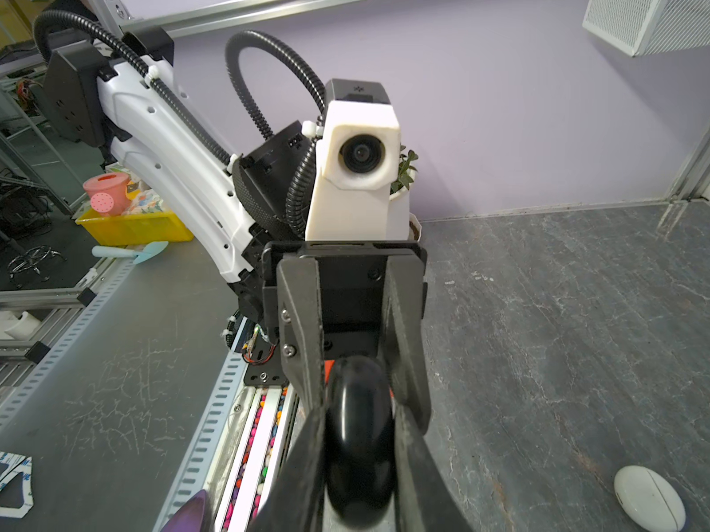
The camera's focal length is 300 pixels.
- Guess how far the surface at (466,407) is from the lens.
[A] 21.8 centimeters
[B] 38.3 centimeters
- [B]
- How far back from the lens is the surface at (147,330)?
[A] 12.7 centimeters
[B] 26.8 centimeters
[C] 6.1 centimeters
[D] 56.4 centimeters
- [D]
- For this image, determine the depth of the surface at (707,425).
[A] 33.0 centimeters
[B] 17.3 centimeters
[C] 9.1 centimeters
[D] 4.7 centimeters
- [A]
